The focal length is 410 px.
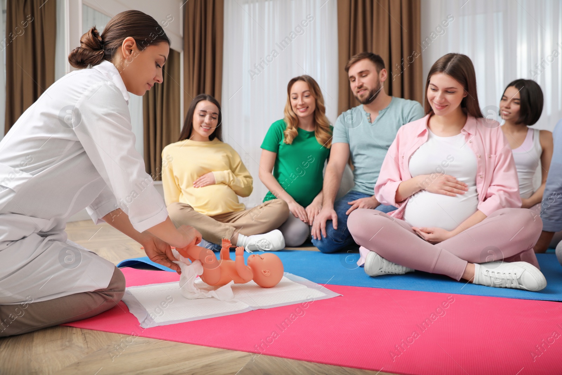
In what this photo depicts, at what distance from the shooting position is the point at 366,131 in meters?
2.30

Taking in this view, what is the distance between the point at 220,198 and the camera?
7.76 feet

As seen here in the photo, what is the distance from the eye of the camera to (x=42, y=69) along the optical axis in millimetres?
2912

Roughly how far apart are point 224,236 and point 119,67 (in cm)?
127

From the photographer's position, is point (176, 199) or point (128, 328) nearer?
point (128, 328)

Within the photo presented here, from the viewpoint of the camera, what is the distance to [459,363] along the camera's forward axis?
2.62 feet

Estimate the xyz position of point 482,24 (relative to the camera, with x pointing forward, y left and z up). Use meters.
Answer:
(3.62, -1.80, 1.45)

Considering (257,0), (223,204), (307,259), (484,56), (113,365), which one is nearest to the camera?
(113,365)

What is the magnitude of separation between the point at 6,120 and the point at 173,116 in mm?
1881

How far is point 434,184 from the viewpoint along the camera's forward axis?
160cm

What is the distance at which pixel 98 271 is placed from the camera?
1.07 metres

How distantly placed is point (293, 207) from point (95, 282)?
1479mm

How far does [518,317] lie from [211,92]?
388cm

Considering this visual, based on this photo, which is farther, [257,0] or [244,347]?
[257,0]

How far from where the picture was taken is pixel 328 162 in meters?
2.38

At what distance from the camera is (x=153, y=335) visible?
955mm

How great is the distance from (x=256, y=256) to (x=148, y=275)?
1.63ft

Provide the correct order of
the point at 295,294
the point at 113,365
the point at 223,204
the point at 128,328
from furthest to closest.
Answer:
1. the point at 223,204
2. the point at 295,294
3. the point at 128,328
4. the point at 113,365

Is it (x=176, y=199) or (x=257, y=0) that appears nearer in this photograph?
(x=176, y=199)

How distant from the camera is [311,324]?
1.01 m

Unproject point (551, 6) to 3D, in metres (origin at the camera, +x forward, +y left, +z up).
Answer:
(3.44, -2.30, 1.54)

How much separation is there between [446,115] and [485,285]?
71 cm

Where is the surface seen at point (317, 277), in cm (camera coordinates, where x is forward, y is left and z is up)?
(156, -14, -35)
